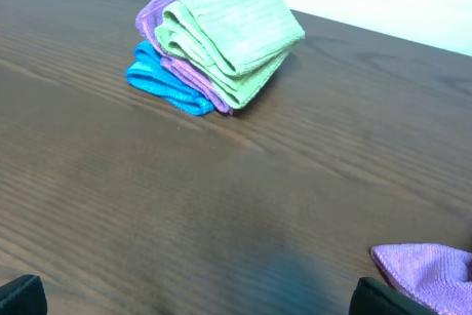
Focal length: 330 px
> Does the direction the gripper faces take it within 3.9 centimetres of the purple cloth at x=150, y=15? True or false?
False.
> How far is the purple cloth at x=150, y=15 from where the picture was taken (cm)?
31.4 centimetres.
